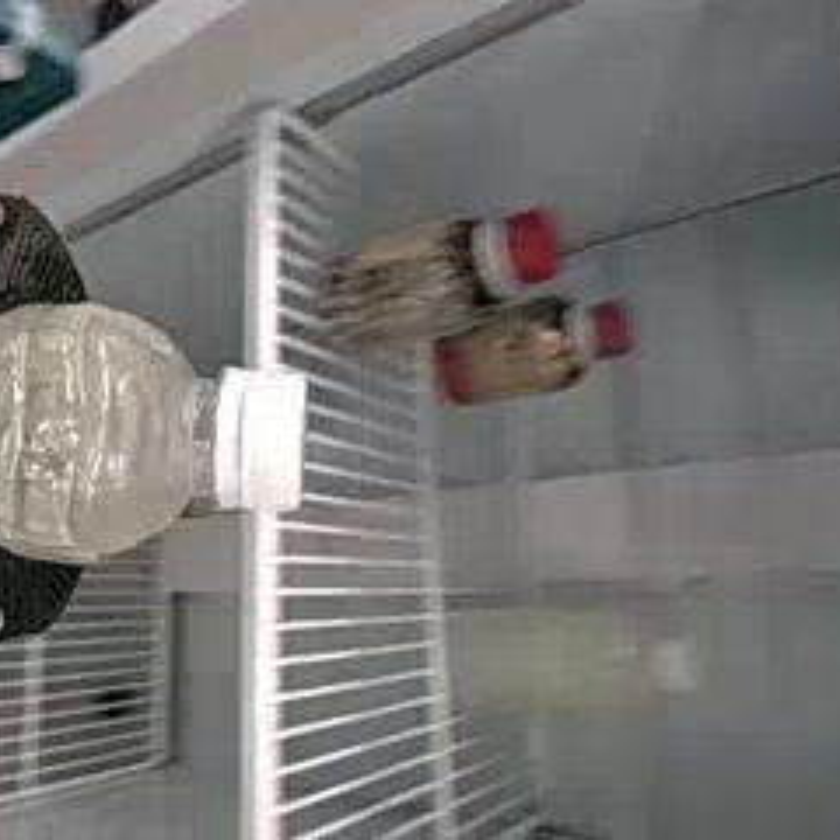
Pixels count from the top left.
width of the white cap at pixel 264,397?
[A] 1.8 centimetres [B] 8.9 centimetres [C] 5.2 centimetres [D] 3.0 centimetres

A

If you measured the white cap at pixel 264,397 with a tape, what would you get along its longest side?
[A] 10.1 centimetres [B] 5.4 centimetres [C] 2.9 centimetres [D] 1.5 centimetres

C

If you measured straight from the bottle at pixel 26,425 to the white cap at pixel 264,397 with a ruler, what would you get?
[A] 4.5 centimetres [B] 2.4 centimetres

A

